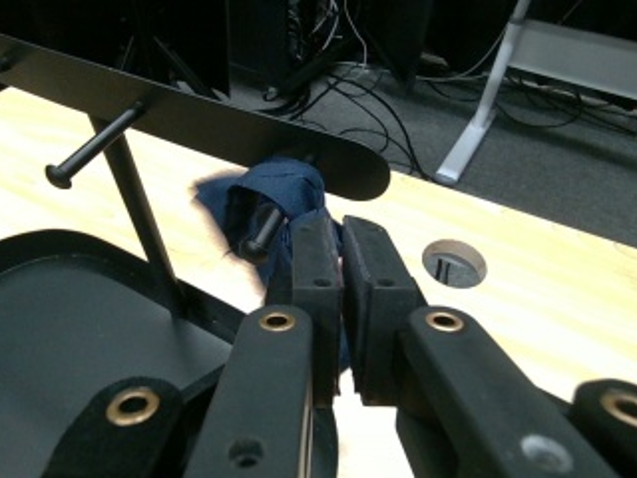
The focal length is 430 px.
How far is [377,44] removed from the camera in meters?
1.695

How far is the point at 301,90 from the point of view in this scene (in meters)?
1.680

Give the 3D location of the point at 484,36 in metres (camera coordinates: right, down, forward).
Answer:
(0.644, -0.785, 1.699)

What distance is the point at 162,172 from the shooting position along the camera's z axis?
408mm

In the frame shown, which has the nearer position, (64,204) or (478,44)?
(64,204)

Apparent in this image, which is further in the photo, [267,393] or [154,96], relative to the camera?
[154,96]

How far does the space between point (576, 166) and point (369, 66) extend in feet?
2.983

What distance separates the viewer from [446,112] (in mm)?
1677

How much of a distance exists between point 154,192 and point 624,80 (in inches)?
57.69

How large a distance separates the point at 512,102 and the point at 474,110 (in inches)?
6.89

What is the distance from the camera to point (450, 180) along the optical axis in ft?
4.521

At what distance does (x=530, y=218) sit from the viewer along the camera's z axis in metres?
0.381

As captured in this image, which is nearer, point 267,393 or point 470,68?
point 267,393

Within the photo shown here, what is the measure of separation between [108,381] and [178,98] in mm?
205

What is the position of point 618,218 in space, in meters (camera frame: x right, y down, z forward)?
(0.891, -0.063, 1.319)

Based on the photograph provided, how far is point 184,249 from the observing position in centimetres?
34.6

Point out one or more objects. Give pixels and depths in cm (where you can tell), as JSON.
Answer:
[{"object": "bar", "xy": [126, 94], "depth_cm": 15.0}, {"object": "end peg", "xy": [263, 228]}]

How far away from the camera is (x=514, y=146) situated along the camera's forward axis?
153.9cm
